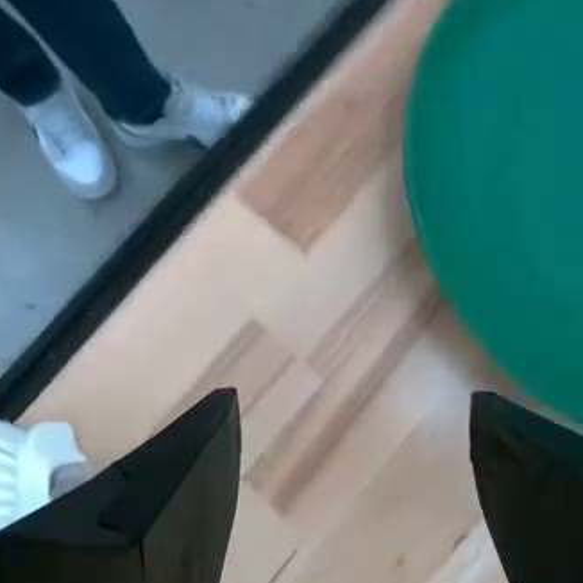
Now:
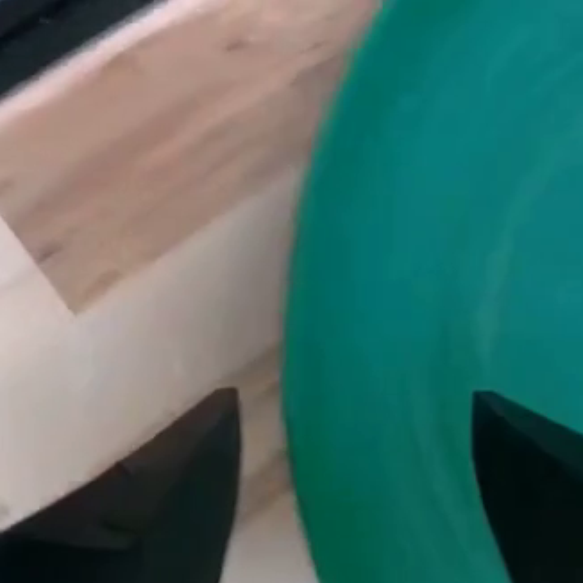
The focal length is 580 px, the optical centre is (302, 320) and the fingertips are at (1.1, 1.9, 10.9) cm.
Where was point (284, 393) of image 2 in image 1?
[426, 261]
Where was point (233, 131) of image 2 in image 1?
[357, 146]
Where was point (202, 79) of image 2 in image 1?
[338, 124]
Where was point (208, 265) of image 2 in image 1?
[362, 215]
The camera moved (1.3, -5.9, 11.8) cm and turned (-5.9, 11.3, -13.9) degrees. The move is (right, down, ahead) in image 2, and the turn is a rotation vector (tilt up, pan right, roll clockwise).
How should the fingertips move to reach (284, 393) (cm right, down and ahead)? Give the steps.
In image 1: (426, 261)
Lens distortion: small
Corrected for the turn = (426, 261) rotated by (5.9, -11.3, 13.9) degrees = (329, 220)
Shift in y = 220 - 393 = -173 px
Pixels from centre = 220 - 320 = -100 px
Depth = (focal length * move down - pixels from centre * move ahead) / shift = (580 * (-5.9) - (-100) * 11.8) / (-173) = (-3422 - (-1180)) / (-173) = -2242 / (-173) = 13.0 cm
Right of the camera = (x - centre x) * depth / focal length = (284 - 302) * 13.0 / 580 = -0.4 cm
Down from the camera = (y - centre y) * depth / focal length = (393 - 320) * 13.0 / 580 = 1.6 cm
Offset = (right, down, depth) - fingertips = (-0.4, 1.6, 13.0) - (1.1, 1.9, 10.9) = (-1.5, -0.3, 2.1) cm
Would the fingertips close on that exact spot? no
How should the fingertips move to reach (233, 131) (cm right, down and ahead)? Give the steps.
In image 1: (357, 146)
Lens distortion: small
Corrected for the turn = (357, 146) rotated by (5.9, -11.3, 13.9) degrees = (292, 86)
Shift in x = 292 - 233 = 59 px
Pixels from centre = 292 - 302 = -10 px
Depth = (focal length * move right - pixels from centre * move ahead) / shift = (580 * 1.3 - (-10) * 11.8) / 59 = (754 - (-118)) / 59 = 872 / 59 = 14.8 cm
Right of the camera = (x - centre x) * depth / focal length = (233 - 302) * 14.8 / 580 = -1.8 cm
Down from the camera = (y - centre y) * depth / focal length = (131 - 320) * 14.8 / 580 = -4.8 cm
Offset = (right, down, depth) - fingertips = (-1.8, -4.8, 14.8) - (1.1, 1.9, 10.9) = (-2.9, -6.7, 3.9) cm
Would the fingertips close on that exact spot? no
